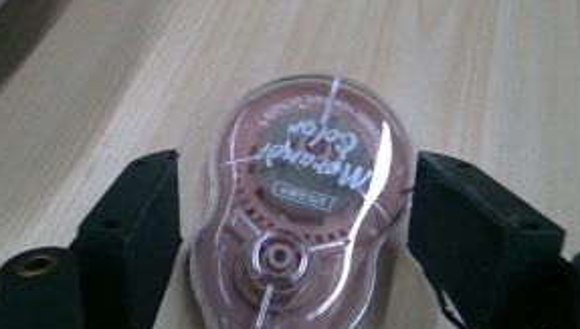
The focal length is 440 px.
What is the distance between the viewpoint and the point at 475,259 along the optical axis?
0.076 m

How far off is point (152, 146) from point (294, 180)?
5.4cm

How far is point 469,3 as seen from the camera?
164 millimetres

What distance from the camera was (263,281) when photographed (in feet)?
0.321

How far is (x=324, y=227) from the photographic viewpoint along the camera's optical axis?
90mm

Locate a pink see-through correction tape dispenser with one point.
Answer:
(300, 231)

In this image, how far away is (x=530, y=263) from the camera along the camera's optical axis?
0.227ft

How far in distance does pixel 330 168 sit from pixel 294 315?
0.034m

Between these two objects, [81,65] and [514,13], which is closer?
[81,65]

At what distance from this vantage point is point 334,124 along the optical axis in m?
0.100

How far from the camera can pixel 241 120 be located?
0.329ft

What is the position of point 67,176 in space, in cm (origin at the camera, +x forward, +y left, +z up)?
(12.0, 6.3, -0.3)

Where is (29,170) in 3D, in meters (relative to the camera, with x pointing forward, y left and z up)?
(0.120, 0.075, -0.002)

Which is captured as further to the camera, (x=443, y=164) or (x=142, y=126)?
(x=142, y=126)

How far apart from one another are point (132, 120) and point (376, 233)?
0.081m

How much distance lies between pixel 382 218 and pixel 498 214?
2.6 centimetres

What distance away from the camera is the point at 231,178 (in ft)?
0.307

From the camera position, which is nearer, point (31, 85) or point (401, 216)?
point (401, 216)
